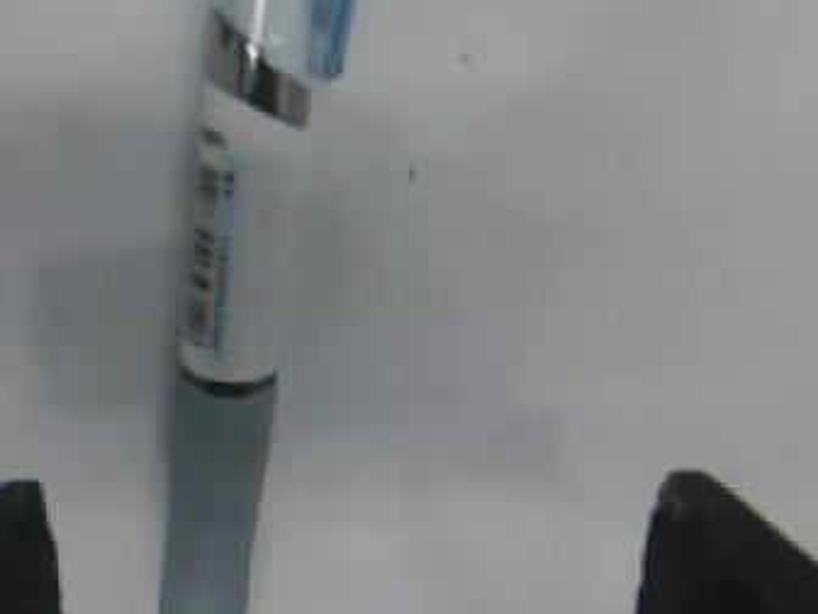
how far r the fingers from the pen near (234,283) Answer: The separation between the fingertips and the pen near (234,283) measures 3.0 centimetres.
